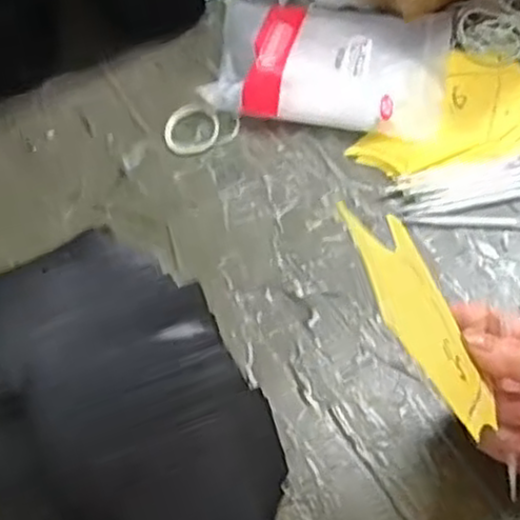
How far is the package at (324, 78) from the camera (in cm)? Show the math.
Edges: (221, 50), (444, 76)
True size: about 16.7 cm
Size in the image = sqrt((444 - 221)^2 + (76 - 50)^2) = 225 px
Focal length: about 780 px
Depth = focal length * true size / size in the image = 780 * 16.7 / 225 = 57.9 cm
